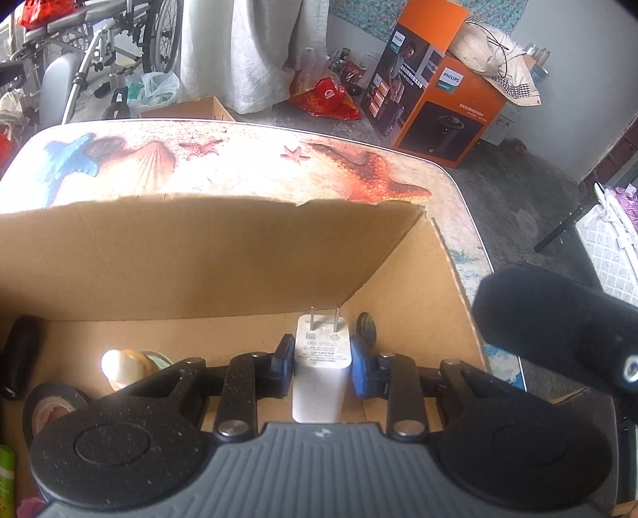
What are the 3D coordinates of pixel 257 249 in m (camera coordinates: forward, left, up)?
(0.145, 0.032, 0.011)

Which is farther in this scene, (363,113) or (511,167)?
(511,167)

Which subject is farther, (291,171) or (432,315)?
(291,171)

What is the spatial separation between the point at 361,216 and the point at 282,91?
114.9 centimetres

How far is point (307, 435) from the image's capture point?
0.059 m

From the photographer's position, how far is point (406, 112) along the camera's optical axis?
1.069m

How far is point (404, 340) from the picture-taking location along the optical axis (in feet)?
0.532

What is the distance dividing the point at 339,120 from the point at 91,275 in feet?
4.400

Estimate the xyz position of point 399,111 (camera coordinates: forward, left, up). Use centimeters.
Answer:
(110.6, -33.1, 67.9)

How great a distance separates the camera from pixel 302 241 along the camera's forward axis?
147mm

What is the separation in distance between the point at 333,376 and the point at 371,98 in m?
1.495

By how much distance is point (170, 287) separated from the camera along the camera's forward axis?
15.4 centimetres

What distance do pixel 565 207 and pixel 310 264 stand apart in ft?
8.489

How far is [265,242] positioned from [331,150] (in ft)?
0.767

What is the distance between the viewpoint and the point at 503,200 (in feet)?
4.547

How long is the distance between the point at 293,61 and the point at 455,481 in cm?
138.3

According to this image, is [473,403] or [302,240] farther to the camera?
[302,240]

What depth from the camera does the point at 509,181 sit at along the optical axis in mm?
1547

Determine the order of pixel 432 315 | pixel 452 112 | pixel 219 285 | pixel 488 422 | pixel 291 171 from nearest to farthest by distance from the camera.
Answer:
pixel 488 422
pixel 432 315
pixel 219 285
pixel 291 171
pixel 452 112

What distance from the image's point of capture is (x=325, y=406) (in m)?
0.137

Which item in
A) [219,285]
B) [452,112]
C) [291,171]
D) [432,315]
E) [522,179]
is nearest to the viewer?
[432,315]

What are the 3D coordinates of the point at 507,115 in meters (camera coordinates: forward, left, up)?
(1.530, -1.266, 1.058)

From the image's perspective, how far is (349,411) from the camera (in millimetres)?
182
